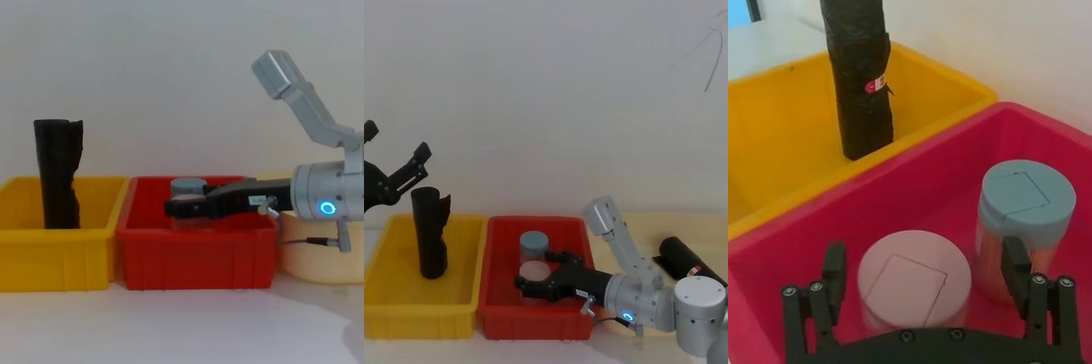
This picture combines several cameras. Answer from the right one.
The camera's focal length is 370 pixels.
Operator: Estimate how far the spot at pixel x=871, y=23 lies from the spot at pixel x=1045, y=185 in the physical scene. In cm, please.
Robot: 16.0 centimeters
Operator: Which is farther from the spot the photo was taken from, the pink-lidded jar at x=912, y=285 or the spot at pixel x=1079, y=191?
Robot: the spot at pixel x=1079, y=191
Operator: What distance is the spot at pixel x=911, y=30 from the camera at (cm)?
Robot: 43.6 centimeters
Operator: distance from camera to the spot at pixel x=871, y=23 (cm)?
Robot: 25.6 centimeters
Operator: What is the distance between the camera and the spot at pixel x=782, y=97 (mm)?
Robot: 358 millimeters
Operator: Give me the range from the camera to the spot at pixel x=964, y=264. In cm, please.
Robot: 16.7 centimeters
